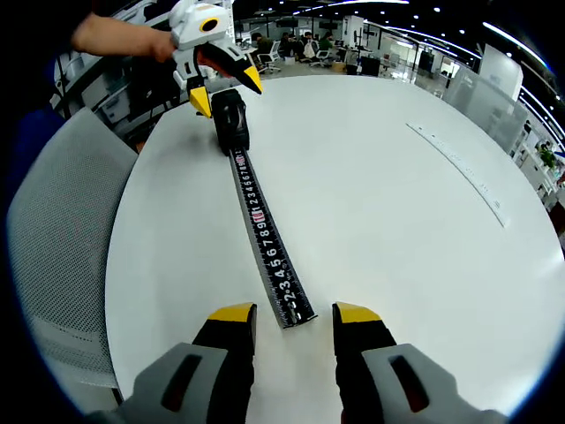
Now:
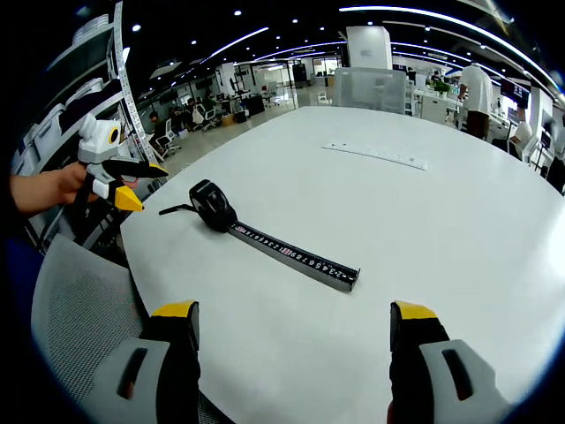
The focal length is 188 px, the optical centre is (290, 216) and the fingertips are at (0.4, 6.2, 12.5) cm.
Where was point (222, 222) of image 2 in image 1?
[227, 142]
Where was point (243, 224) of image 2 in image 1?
[247, 156]
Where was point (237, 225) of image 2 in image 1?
[240, 154]
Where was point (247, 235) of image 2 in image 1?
[239, 170]
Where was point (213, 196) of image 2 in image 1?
[225, 107]
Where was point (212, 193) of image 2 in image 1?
[231, 105]
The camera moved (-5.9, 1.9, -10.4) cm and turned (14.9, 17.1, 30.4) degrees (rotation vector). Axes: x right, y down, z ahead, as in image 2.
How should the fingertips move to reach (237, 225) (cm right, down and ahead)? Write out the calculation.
Same point in image 1: (240, 154)
Lens distortion: small
With the camera's turn undone = (240, 154) rotated by (-14.9, -17.1, -30.4) degrees = (162, 251)
Parallax in x = 162 - 237 = -75 px
Pixels from centre = 162 - 290 = -128 px
Depth = (focal length * move right - pixels from centre * move ahead) / parallax = (188 * (-5.9) - (-128) * (-10.4)) / (-75) = (-1109.2 - 1331.2) / (-75) = -2440.4 / (-75) = 32.5 cm
Right of the camera ~ -9.5 cm
Down from the camera ~ 1.6 cm
From the fingertips = (right, down, depth) - fingertips = (-9.5, 1.6, 32.5) - (0.4, 6.2, 12.5) = (-9.9, -4.6, 20.0) cm
Would closing now pinch that exact spot? no
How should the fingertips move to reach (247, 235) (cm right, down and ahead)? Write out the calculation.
Same point in image 1: (239, 170)
Lens distortion: small
With the camera's turn undone = (239, 170) rotated by (-14.9, -17.1, -30.4) degrees = (169, 267)
Parallax in x = 169 - 247 = -78 px
Pixels from centre = 169 - 290 = -121 px
Depth = (focal length * move right - pixels from centre * move ahead) / parallax = (188 * (-5.9) - (-121) * (-10.4)) / (-78) = (-1109.2 - 1258.4) / (-78) = -2367.6 / (-78) = 30.4 cm
Right of the camera = (x - centre x) * depth / focal length = (247 - 290) * 30.4 / 188 = -7.0 cm
Down from the camera = (y - centre y) * depth / focal length = (235 - 216) * 30.4 / 188 = 3.1 cm
From the fingertips = (right, down, depth) - fingertips = (-7.0, 3.1, 30.4) - (0.4, 6.2, 12.5) = (-7.4, -3.1, 17.9) cm
Would closing now pinch that exact spot? no
